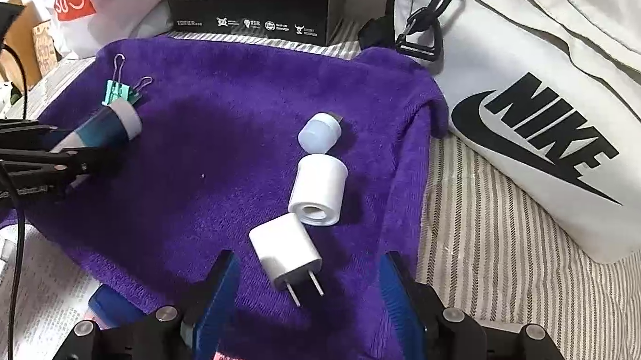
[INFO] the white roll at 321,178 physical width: 2.7 centimeters
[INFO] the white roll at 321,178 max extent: 4.1 centimeters
